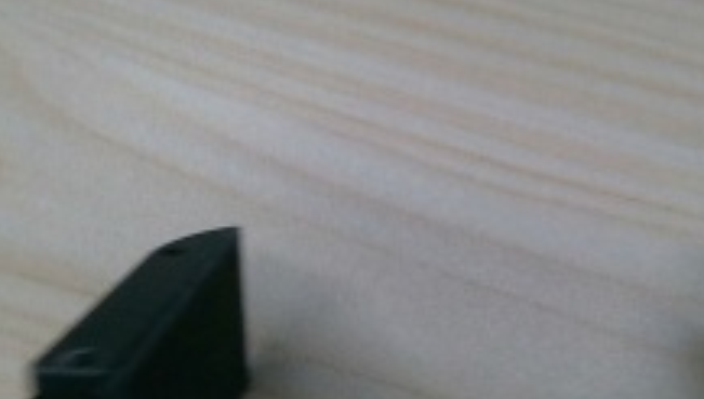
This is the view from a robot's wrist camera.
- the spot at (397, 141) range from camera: 12.8 cm
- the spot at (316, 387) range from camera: 10.7 cm
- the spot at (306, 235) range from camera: 12.0 cm
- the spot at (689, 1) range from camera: 13.9 cm
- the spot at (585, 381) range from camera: 10.3 cm
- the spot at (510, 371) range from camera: 10.5 cm
